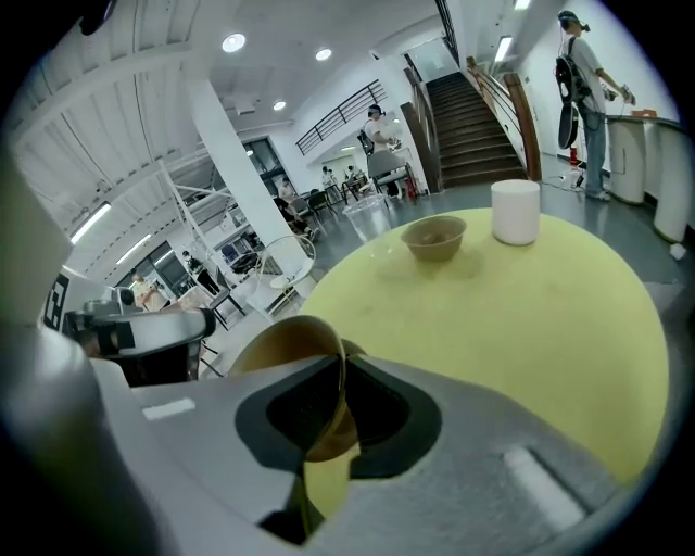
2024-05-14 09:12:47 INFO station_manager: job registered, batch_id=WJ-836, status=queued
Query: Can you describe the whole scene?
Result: A gripper holds a brown bowl-like object beside a round yellow-green table, which has another brown bowl and a white cylinder on it. Behind it is a large bright room with white walls, chairs, several people and a dark staircase. The view is curved, as if through a fisheye lens.
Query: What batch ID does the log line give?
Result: WJ-836
Query: I'm trying to tell which is farther from the camera, the brown bowl at x=286, y=345 or the spot at pixel x=422, y=247.
Result: The spot at pixel x=422, y=247
Query: Is the distance from the camera to the spot at pixel x=463, y=191 smaller than the distance from the camera to the spot at pixel x=474, y=363? Write 1 for yes and 0 for no.
Result: 0
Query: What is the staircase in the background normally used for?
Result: Walking between floors.
Query: What depth would a depth sensor at the camera report for the spot at pixel x=280, y=282?
Result: 1.252 meters
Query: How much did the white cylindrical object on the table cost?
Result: Can't tell from the photo.
